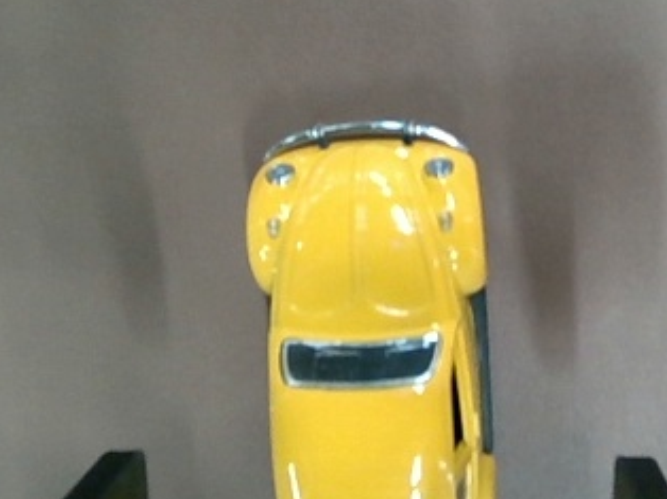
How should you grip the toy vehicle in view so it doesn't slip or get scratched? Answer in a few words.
Gently but firmly, by its sides
Can you see whether point (49, 323) or point (638, 145) is farther from the camera?
Point (49, 323).
How far does the camera sit from point (319, 15) in centimeters?
16.7 centimetres.
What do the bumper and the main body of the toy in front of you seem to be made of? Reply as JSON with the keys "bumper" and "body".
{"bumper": "shiny chrome-look metal or plastic", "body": "glossy painted metal or plastic"}
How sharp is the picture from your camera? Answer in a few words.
Slightly soft and blurry
What's the z-distance of the yellow beetle car @ (374, 398) from the camera in centimeters?
15.1 centimetres.
